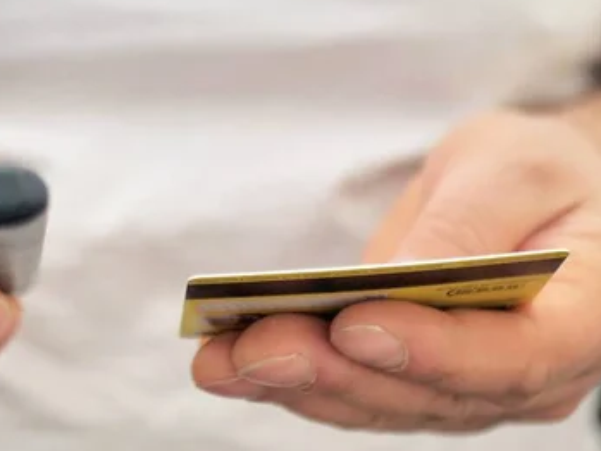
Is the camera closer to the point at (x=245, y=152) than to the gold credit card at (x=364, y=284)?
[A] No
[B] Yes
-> A
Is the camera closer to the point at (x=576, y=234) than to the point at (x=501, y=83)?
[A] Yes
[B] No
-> A
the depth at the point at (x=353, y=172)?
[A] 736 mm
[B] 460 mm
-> B
